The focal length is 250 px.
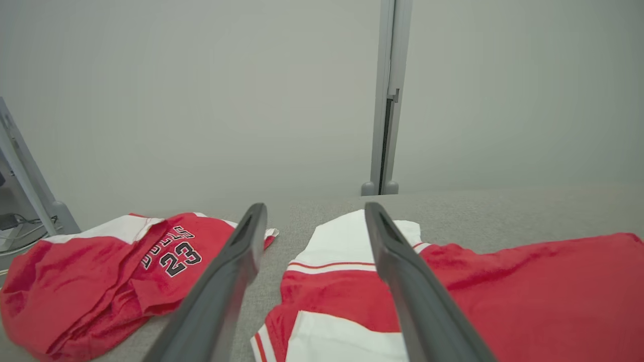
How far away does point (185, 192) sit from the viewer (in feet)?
2.43

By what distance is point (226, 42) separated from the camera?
569 mm

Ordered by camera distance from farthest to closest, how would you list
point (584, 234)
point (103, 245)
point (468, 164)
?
point (468, 164) → point (584, 234) → point (103, 245)

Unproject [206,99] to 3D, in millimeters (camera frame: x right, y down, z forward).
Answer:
(-297, -238, 625)

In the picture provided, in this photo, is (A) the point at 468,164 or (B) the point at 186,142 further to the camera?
(A) the point at 468,164

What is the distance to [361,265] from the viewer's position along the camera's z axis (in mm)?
258

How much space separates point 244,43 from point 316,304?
1.977 ft

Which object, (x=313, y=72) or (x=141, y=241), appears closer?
(x=141, y=241)

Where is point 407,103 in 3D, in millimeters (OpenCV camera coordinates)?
(228, -240, 660)

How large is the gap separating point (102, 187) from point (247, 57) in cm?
58.2

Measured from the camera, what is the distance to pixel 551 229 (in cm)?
31.8

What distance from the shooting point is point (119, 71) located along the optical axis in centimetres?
57.7

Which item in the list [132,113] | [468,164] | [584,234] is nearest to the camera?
[584,234]

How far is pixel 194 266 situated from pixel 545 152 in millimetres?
978

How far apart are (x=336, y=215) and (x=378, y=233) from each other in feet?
0.93

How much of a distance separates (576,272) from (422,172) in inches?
21.23

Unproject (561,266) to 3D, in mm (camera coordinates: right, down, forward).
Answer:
(253, 78, 251)

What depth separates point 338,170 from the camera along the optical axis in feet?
2.43

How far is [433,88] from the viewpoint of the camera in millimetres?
643

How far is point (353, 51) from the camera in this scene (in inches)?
23.44

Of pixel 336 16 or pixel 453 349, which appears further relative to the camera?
pixel 336 16

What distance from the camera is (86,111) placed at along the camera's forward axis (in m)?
0.61

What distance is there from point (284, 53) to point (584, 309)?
0.67 metres
